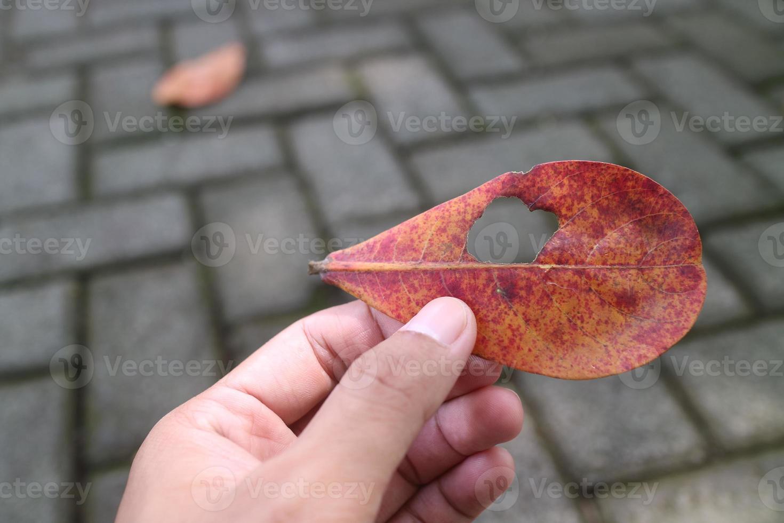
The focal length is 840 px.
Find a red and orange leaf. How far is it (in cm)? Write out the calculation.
Position in the image: (568, 280)
Opposite edges: (311, 268), (703, 274)
Apparent size = √((703 - 311)² + (274 - 268)²) = 392 px
Physical size ≈ 10.8 cm
Depth = focal length × physical size / apparent size = 840 × 10.8 / 392 = 23.1 cm
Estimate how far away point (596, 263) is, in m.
0.231
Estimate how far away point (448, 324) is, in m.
0.229
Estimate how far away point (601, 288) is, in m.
0.230
